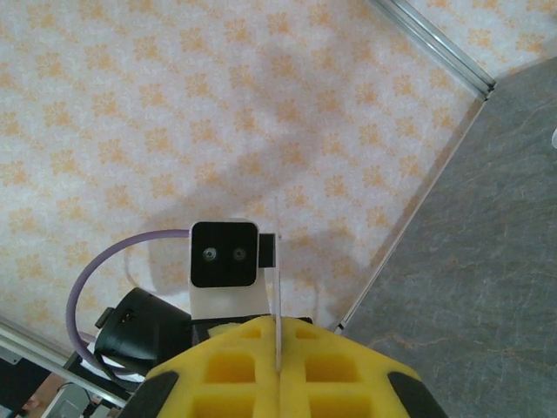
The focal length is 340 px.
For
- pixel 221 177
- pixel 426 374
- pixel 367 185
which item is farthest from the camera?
pixel 367 185

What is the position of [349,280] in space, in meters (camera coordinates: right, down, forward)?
(0.157, 0.173, 0.790)

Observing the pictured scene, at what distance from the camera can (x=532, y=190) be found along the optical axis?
0.478m

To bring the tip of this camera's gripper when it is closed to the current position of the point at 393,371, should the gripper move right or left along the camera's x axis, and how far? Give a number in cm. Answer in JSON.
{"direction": "right", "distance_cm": 2.1}

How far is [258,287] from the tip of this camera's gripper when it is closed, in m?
0.131

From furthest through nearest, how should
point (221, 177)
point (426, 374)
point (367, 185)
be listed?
point (367, 185) > point (221, 177) > point (426, 374)

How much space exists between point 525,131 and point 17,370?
102.1 centimetres

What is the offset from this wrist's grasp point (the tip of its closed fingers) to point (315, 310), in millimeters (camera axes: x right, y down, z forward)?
(76, 204, 686)

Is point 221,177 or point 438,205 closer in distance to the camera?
point 438,205

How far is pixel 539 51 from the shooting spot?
65.3cm

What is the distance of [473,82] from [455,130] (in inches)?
4.57

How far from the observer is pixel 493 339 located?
39.7cm

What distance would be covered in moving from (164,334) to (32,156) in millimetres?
609

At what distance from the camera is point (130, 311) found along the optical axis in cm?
25.6

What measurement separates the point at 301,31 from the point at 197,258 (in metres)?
0.680

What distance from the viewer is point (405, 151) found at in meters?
0.795

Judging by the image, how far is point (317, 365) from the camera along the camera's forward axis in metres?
0.072

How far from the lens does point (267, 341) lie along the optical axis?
7.6 centimetres

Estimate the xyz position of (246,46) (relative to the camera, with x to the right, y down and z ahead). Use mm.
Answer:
(-75, -339, 719)

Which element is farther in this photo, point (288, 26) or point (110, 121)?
point (288, 26)

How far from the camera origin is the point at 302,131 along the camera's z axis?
75.1cm

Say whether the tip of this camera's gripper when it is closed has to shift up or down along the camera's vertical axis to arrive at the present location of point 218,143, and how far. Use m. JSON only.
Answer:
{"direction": "up", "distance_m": 0.168}

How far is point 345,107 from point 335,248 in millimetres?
320

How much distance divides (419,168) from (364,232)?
0.201 m

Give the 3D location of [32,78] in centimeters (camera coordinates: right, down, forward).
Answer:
(-48.5, -24.7, 65.5)

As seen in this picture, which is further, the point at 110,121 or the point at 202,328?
the point at 110,121

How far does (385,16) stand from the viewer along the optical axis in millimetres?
766
